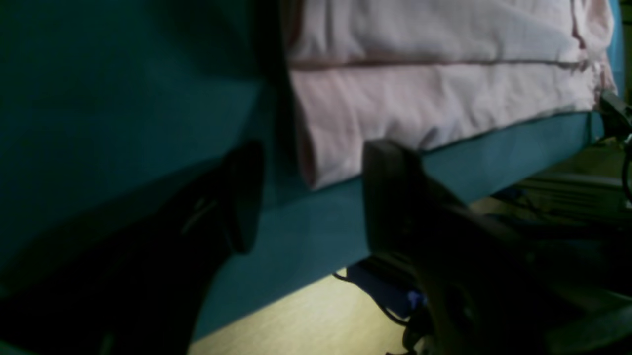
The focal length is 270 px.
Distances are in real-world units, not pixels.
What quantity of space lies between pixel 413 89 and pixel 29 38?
0.516 feet

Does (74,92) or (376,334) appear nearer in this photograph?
(74,92)

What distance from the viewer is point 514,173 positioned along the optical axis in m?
0.30

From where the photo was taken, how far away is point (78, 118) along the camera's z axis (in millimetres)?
85

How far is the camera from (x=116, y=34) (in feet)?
0.28

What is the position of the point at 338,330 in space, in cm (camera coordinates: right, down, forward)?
(8.6, 74.2, 132.4)

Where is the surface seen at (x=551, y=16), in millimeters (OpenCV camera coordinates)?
(246, -175, 280)

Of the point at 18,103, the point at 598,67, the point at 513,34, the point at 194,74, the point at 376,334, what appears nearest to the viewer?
the point at 18,103

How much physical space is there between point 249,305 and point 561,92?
16.34 inches

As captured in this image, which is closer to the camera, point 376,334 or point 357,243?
point 357,243

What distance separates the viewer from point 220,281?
0.12 metres

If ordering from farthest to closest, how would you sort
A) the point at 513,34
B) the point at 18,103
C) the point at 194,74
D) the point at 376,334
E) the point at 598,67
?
1. the point at 376,334
2. the point at 598,67
3. the point at 513,34
4. the point at 194,74
5. the point at 18,103

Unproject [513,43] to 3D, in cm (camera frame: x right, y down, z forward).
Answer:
(16.3, -11.6, 22.4)

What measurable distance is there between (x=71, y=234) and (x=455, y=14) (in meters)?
0.22

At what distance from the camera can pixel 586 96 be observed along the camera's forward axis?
0.38 metres

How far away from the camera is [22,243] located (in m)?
0.08

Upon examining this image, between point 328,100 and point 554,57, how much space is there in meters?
0.32

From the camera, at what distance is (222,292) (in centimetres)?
12.3

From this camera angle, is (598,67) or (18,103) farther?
(598,67)

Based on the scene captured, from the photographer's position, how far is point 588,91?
382 mm

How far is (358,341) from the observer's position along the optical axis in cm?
142.0

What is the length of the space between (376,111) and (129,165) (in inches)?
4.24
